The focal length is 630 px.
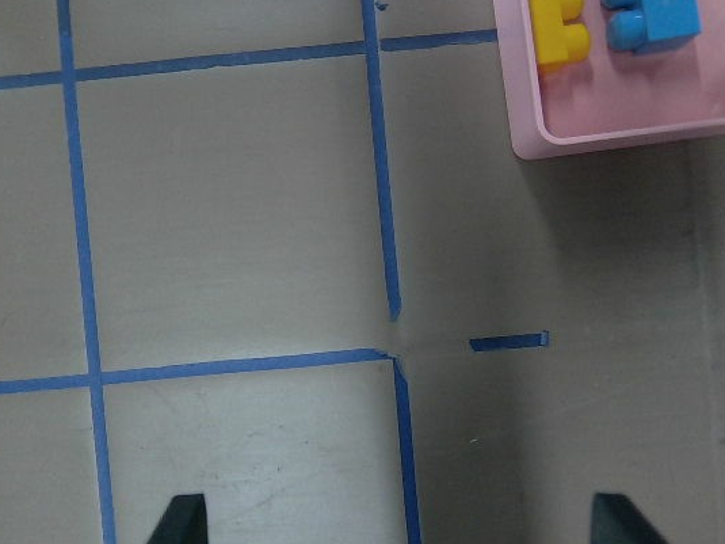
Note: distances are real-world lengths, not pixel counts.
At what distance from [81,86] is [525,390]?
0.421m

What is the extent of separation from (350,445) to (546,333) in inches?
6.93

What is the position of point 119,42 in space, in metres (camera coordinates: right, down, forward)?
(-0.191, -0.181, 0.494)

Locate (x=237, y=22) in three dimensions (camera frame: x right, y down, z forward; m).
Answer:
(-0.098, -0.196, 0.494)

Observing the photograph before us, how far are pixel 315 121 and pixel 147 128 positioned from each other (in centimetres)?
13.2

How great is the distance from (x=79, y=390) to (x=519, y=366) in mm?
345

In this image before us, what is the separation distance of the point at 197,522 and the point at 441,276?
1.219 feet

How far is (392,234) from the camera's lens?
49.1cm

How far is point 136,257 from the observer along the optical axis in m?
0.492

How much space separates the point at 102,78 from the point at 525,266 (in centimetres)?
36.3

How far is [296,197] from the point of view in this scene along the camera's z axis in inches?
19.36

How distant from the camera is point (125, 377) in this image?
49.1cm

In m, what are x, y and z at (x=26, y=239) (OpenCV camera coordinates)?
(-0.265, -0.026, 0.493)

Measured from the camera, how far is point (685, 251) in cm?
48.9

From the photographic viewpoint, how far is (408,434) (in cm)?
48.9

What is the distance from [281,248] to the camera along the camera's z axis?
19.35 inches

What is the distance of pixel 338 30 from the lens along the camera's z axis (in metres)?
0.493

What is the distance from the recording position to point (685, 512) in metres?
0.486
